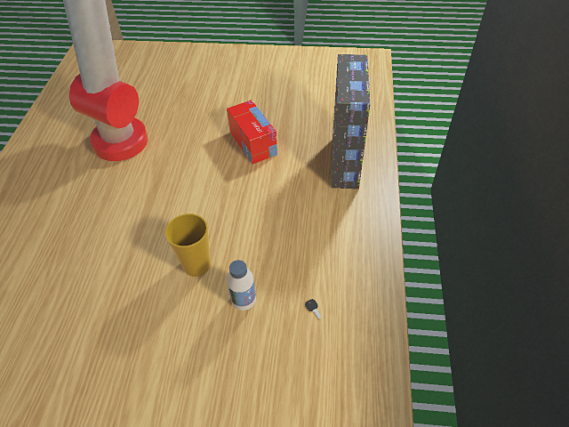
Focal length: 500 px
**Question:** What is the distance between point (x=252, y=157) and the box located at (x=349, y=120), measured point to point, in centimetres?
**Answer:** 28.0

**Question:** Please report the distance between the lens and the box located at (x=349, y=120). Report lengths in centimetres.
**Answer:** 95.1

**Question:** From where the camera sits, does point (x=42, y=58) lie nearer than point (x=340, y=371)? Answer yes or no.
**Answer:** No

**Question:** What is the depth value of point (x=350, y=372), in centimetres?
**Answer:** 83.7

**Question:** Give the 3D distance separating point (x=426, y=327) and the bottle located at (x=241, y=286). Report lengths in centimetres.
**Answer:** 88.3

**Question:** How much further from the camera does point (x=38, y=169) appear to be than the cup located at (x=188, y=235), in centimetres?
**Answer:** 21.2

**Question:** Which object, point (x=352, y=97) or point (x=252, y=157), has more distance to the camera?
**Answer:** point (x=252, y=157)

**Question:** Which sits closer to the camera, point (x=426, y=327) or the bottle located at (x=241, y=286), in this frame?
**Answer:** bottle located at (x=241, y=286)

